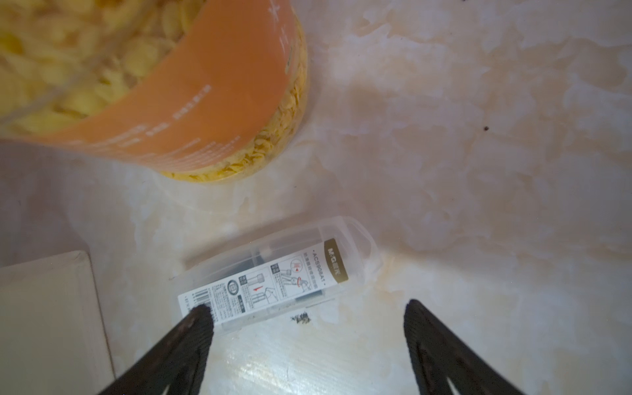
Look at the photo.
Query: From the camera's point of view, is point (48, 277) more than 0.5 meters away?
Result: nope
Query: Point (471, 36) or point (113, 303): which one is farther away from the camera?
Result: point (113, 303)
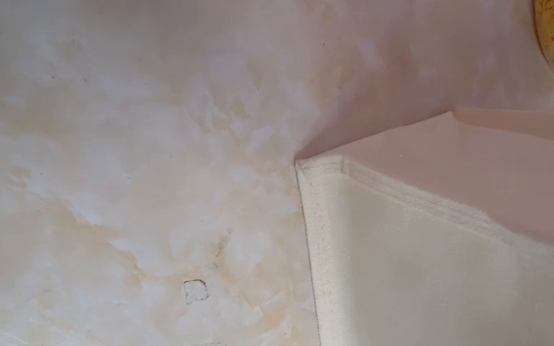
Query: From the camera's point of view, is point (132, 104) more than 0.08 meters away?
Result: yep
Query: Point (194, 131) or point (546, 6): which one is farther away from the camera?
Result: point (546, 6)
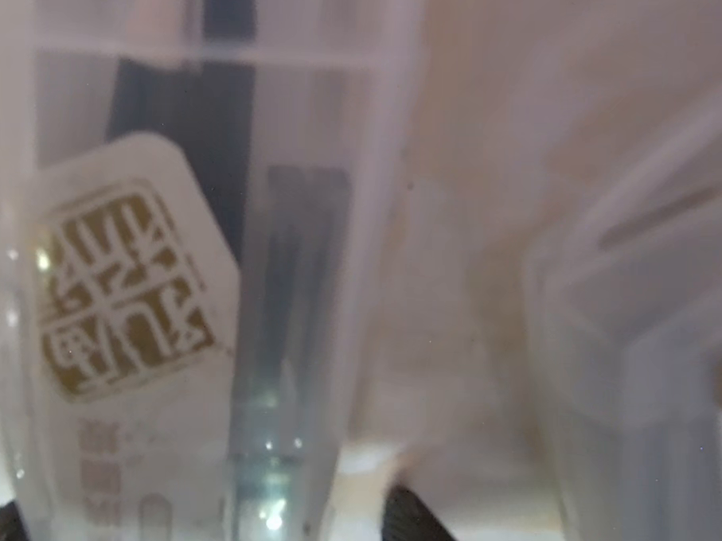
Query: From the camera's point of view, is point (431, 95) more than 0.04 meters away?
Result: yep
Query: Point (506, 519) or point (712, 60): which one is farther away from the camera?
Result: point (506, 519)
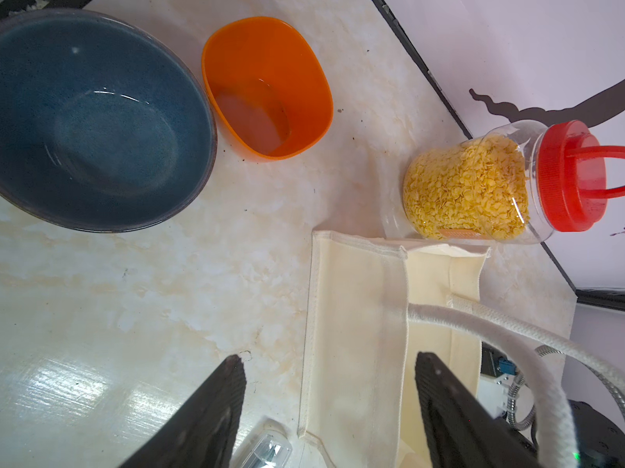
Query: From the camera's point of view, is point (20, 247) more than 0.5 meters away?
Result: nope
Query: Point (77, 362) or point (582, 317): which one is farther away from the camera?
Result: point (582, 317)
